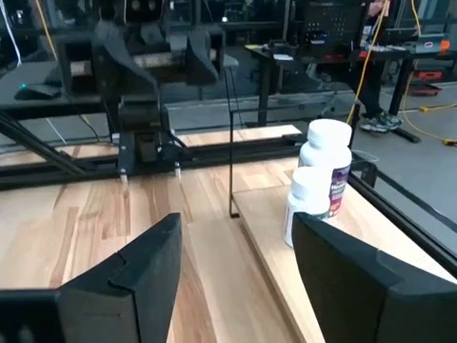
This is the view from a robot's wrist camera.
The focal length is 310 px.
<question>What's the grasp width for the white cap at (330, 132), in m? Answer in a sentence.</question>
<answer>A gripper closing on the white cap at (330, 132) needs an opening of about 0.053 meters.</answer>
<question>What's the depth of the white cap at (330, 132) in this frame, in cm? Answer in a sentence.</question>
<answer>The estimated depth of the white cap at (330, 132) from the camera is 37.7 centimeters.</answer>
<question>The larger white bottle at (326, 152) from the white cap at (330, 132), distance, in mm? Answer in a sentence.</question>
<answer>Between the larger white bottle at (326, 152) and the white cap at (330, 132), the distance is 25 millimeters.</answer>
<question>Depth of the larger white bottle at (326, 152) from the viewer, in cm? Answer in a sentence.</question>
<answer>Measured from the camera, the larger white bottle at (326, 152) is 37.6 centimeters away.</answer>
